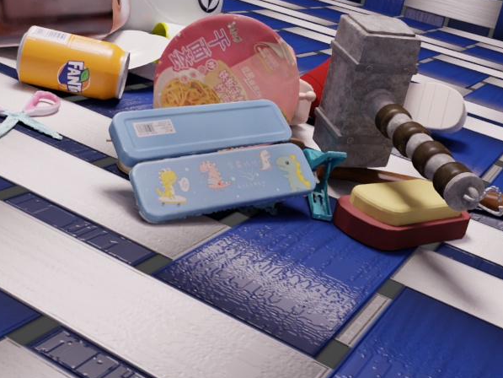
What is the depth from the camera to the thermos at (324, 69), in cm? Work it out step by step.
Edges: (301, 78), (413, 31)
Real span across the line of sight ~ 19.2 cm
Span in the image = sqrt((413 - 301)**2 + (78 - 31)**2) = 121 px
Focal length ~ 770 px
Distance from the camera = focal length * real span / span in the image = 770 * 19.2 / 121 = 122.2 cm
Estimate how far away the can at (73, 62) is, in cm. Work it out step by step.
Edges: (18, 51), (127, 75)
Real span across the line of sight ~ 15.4 cm
Span in the image = sqrt((127 - 18)**2 + (75 - 51)**2) = 112 px
Distance from the camera = focal length * real span / span in the image = 770 * 15.4 / 112 = 105.9 cm
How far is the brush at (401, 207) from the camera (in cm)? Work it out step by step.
Edges: (335, 225), (468, 212)
Real span across the line of sight ~ 14.7 cm
Span in the image = sqrt((468 - 335)**2 + (225 - 212)**2) = 134 px
Distance from the camera = focal length * real span / span in the image = 770 * 14.7 / 134 = 84.5 cm
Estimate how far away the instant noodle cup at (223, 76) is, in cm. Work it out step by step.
Edges: (155, 69), (311, 98)
Real span across the line of sight ~ 20.0 cm
Span in the image = sqrt((311 - 155)**2 + (98 - 69)**2) = 159 px
Distance from the camera = focal length * real span / span in the image = 770 * 20.0 / 159 = 96.9 cm
